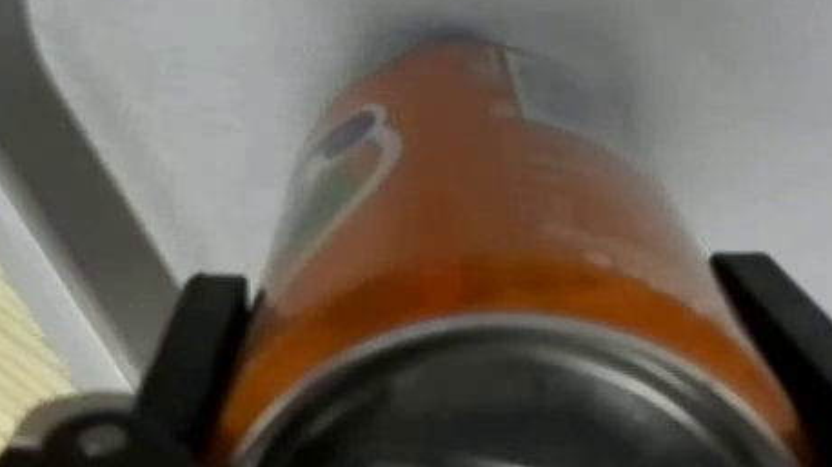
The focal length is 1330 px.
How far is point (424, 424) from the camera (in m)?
0.127
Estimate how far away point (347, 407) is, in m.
0.127
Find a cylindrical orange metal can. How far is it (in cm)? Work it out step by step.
Location: (511, 389)
Opposite edges: (247, 339), (739, 329)
Size in the image = √((739 - 247)² + (339 - 329)²) = 492 px
Real size ≈ 4.8 cm
Distance from the camera = focal length × real size / size in the image = 1330 × 4.8 / 492 = 13.0 cm
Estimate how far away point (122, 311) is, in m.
0.234
